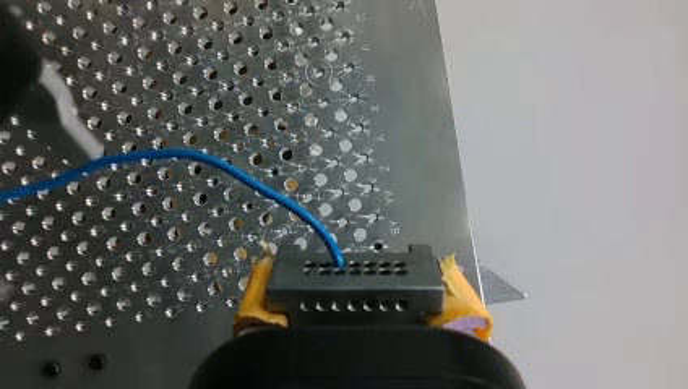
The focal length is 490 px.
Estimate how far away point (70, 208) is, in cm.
32.1
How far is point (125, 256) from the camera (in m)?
0.321
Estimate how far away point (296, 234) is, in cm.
31.9
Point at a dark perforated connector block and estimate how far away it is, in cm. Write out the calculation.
Position in the image: (385, 290)
Edge pixels: (266, 290), (441, 283)
Size in pixels = √((441 - 266)² + (290 - 283)²) = 175 px
Real size ≈ 3.9 cm
Distance from the camera = focal length · real size / size in pixels = 490 · 3.9 / 175 = 10.9 cm
